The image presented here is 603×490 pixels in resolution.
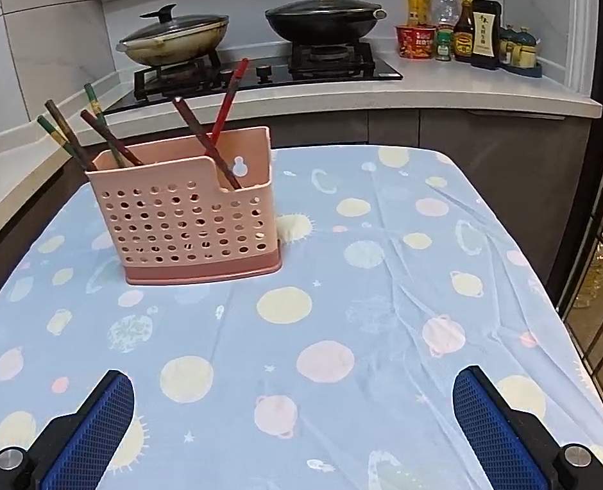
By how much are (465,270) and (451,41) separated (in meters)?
0.998

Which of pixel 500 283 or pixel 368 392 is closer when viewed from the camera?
pixel 368 392

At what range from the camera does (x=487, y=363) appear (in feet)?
1.019

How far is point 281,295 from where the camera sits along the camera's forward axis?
0.401 meters

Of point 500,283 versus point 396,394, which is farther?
point 500,283

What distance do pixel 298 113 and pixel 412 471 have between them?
0.736 meters

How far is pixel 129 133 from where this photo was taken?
0.826m

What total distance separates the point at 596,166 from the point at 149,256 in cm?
112.7

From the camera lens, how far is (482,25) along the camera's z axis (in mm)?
953

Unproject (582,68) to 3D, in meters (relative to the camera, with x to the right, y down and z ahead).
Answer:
(0.757, -0.485, 0.796)

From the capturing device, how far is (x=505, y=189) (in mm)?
943

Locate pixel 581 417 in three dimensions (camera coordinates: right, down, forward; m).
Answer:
(0.237, 0.141, 0.250)

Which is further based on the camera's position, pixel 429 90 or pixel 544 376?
pixel 429 90

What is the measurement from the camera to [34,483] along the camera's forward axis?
0.189 feet

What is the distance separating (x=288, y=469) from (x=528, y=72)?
1.206m

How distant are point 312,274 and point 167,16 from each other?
0.917 meters

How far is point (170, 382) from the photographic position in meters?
0.319

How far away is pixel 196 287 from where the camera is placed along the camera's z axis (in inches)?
16.58

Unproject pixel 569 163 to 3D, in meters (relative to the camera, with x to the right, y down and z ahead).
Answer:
(0.732, -0.230, 0.894)

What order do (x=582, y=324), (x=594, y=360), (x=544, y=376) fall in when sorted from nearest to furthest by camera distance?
1. (x=544, y=376)
2. (x=594, y=360)
3. (x=582, y=324)

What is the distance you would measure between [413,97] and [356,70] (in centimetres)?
22.3

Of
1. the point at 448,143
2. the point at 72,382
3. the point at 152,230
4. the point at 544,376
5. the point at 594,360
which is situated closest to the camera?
the point at 544,376

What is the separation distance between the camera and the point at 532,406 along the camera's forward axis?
0.270 metres
